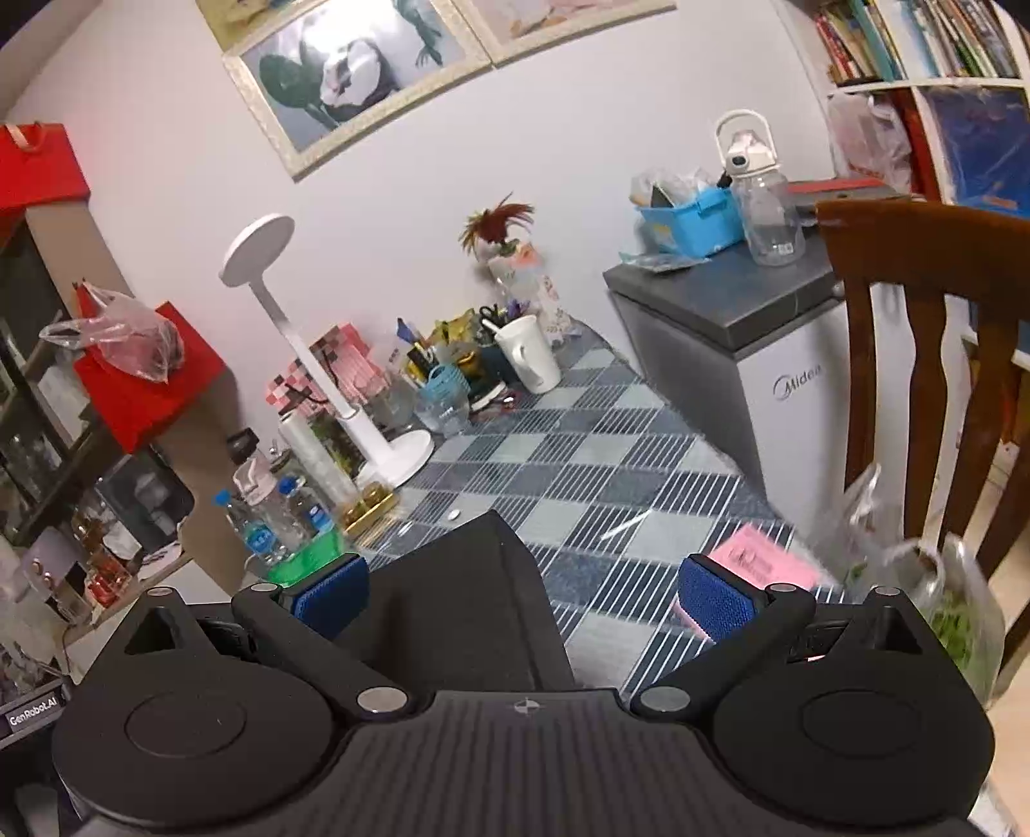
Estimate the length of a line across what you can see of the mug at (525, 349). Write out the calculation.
Real span ~ 13.9 cm
Opposite edges: (512, 322), (547, 391)
Apparent span = sqrt((547 - 512)**2 + (391 - 322)**2) = 77 px
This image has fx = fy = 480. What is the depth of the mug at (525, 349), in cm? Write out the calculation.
Distance = focal length * real span / apparent span = 480 * 13.9 / 77 = 86.6 cm
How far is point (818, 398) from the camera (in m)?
0.682
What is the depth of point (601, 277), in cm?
110.0
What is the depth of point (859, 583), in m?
0.381
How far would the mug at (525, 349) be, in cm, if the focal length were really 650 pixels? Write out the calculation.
Distance = focal length * real span / apparent span = 650 * 13.9 / 77 = 117.3 cm
